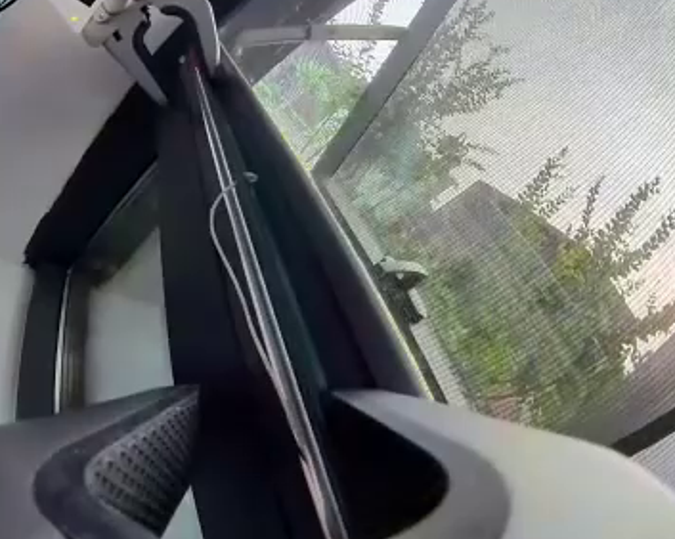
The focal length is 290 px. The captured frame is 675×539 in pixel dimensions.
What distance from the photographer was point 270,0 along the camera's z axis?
1.038ft

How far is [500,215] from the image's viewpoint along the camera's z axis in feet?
1.268

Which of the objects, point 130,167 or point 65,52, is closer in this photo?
point 65,52

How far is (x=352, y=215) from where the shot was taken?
23.56 inches

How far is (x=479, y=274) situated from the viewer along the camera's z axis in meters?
0.409

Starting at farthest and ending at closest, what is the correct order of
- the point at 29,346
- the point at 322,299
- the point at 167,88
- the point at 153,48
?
the point at 29,346, the point at 153,48, the point at 167,88, the point at 322,299

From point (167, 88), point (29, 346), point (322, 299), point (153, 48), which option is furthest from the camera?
point (29, 346)

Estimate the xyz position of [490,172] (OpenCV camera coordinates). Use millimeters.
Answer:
(222, -131, 397)

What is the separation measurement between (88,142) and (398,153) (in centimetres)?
57.5

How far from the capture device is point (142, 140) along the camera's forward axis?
0.408 m

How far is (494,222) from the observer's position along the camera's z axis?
39.2cm

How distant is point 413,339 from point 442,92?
0.406m

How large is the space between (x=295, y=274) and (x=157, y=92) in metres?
0.264

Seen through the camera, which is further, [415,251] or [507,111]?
[415,251]

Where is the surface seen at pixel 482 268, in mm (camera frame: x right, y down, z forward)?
(203, 0, 404)

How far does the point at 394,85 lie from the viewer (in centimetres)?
52.3

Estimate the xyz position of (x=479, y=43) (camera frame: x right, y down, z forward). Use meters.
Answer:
(0.252, -0.357, 0.395)

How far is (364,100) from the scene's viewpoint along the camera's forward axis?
1.789ft

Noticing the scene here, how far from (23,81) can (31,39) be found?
7.3cm

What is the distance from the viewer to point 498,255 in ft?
1.272

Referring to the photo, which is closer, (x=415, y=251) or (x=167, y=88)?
(x=167, y=88)

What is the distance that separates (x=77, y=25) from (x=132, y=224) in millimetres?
473

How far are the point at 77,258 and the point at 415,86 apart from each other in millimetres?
867
